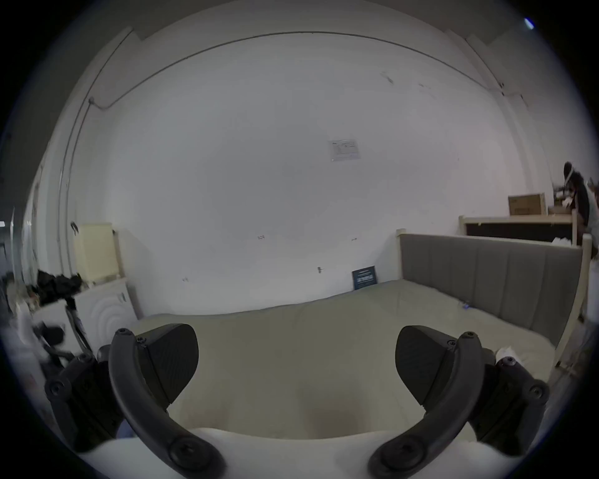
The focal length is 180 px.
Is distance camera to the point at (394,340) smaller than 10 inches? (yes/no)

No

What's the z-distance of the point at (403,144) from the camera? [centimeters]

It's 115.8 centimeters away.

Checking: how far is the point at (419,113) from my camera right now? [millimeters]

That's 1150 millimeters.

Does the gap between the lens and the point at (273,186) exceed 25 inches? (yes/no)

Yes

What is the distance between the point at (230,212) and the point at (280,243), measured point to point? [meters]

It comes to 0.392 meters.

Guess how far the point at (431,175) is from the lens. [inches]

Depth: 46.6 inches.

